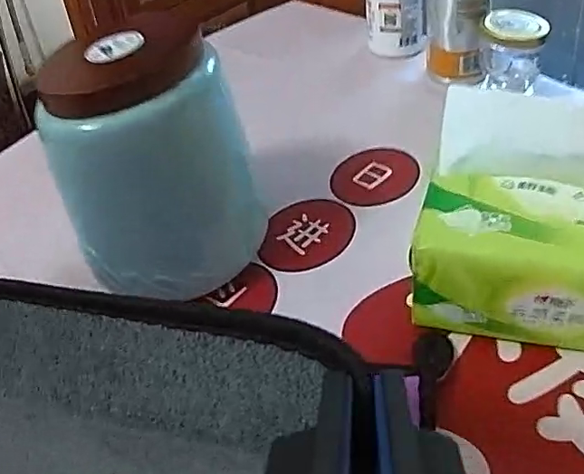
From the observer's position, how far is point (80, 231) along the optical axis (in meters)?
0.28

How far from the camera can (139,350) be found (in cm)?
15.6

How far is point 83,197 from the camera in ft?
0.86

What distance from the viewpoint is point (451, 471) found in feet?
0.25

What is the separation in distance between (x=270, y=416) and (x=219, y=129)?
0.16 metres

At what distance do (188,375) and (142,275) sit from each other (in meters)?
0.15

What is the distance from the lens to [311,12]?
59.0cm

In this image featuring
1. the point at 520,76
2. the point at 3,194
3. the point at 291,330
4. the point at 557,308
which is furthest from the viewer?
the point at 3,194

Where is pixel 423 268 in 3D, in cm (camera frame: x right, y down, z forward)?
(5.9, 1.4, 24.5)

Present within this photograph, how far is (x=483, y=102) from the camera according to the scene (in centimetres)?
23.7

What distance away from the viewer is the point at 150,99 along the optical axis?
236mm

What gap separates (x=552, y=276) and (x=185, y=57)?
193mm

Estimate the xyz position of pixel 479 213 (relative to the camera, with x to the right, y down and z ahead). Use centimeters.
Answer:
(8.4, -1.1, 23.8)

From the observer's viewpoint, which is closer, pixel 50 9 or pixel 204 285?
pixel 204 285

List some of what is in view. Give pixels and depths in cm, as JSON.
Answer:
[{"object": "green tissue pack", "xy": [549, 263], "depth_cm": 21.9}, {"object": "towel", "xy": [42, 417], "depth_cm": 17.3}, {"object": "brown lid", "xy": [139, 77], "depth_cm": 23.3}]

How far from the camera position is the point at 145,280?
0.950ft

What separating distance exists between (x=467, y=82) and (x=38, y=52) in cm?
139.3

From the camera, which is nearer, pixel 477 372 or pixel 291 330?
pixel 291 330
